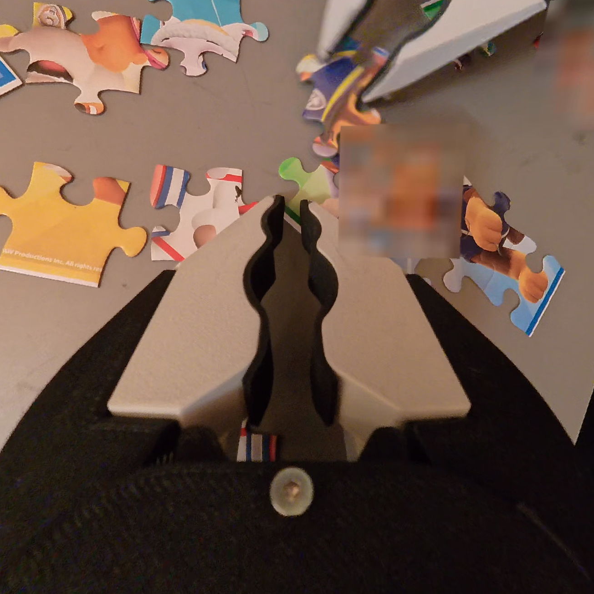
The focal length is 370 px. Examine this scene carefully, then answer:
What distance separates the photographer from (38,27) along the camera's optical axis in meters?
0.12

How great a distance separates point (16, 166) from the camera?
0.12 metres

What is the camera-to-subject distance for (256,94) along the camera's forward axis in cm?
14.7

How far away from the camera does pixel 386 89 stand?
13.5 cm

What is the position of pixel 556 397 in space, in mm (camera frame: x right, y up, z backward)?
(125, -46, -185)

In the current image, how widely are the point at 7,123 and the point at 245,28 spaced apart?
0.10 metres

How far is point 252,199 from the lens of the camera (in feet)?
0.48

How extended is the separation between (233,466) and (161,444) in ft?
0.05

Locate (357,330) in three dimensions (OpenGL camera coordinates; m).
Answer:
(0.013, -0.007, -0.082)

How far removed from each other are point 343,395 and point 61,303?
107mm

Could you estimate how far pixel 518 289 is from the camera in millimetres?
181

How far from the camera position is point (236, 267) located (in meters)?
0.10

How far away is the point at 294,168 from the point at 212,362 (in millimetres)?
103

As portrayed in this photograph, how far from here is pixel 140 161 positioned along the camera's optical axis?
13.5 centimetres
